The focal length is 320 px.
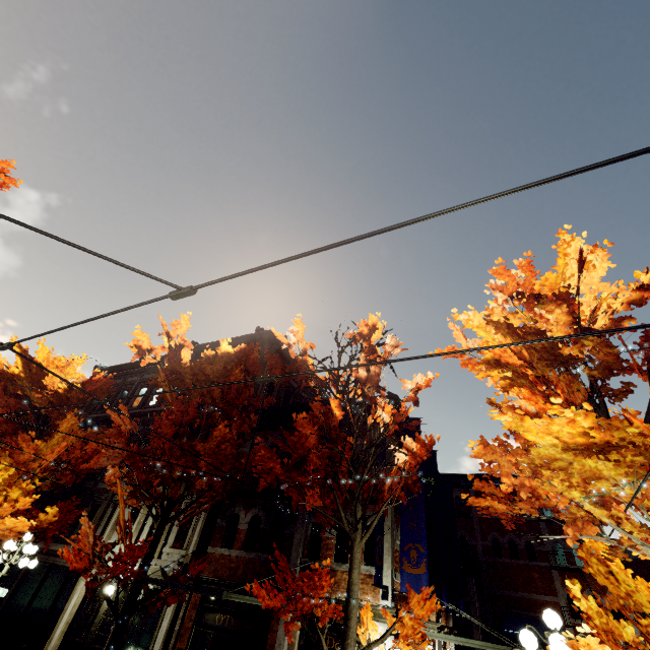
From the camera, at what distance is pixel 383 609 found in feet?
24.0

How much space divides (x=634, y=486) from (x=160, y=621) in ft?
44.8

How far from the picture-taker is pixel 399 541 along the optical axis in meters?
10.7

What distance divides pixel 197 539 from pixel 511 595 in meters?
19.7

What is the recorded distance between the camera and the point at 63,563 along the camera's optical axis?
14.2 meters

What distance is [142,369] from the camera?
2223 centimetres

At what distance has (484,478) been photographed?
24250 mm

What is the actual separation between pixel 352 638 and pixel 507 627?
18326 millimetres

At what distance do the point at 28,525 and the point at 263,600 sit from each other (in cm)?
1063

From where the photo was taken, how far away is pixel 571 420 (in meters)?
4.55

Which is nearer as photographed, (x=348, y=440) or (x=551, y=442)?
(x=551, y=442)

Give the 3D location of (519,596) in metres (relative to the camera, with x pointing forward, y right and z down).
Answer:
(19.55, 11.70, 16.34)

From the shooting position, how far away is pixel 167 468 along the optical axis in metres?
8.61

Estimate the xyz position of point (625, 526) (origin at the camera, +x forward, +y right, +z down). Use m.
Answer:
(4.96, 4.58, 3.07)

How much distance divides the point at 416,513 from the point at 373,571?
6.69 ft

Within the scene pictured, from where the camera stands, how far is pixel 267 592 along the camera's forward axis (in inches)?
255

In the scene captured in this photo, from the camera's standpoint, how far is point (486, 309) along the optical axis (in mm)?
6617

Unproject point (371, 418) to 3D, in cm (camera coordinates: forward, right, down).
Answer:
(791, 113, 229)

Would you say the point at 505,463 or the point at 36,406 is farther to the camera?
the point at 36,406

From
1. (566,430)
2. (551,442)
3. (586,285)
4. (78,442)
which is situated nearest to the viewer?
(566,430)

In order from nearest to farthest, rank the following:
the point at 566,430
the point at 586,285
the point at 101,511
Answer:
the point at 566,430, the point at 586,285, the point at 101,511

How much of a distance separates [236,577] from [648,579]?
24.9m

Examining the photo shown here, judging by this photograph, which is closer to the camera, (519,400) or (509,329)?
(509,329)
